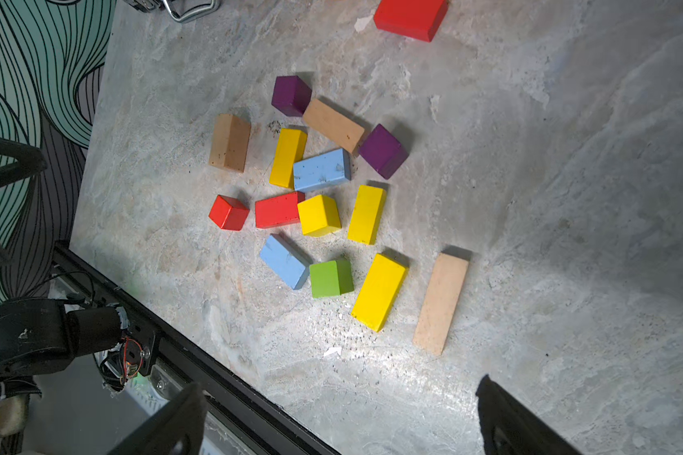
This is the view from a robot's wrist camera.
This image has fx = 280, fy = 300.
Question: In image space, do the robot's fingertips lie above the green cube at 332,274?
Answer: no

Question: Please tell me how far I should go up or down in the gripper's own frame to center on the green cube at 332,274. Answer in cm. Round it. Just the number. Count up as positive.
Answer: -5

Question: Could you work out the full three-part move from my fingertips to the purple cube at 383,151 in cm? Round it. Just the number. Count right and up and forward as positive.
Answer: (4, 5, 18)

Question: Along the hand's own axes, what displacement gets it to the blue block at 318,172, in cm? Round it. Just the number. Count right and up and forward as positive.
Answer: (-2, 2, 22)

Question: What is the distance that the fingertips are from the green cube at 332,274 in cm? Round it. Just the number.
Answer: 16

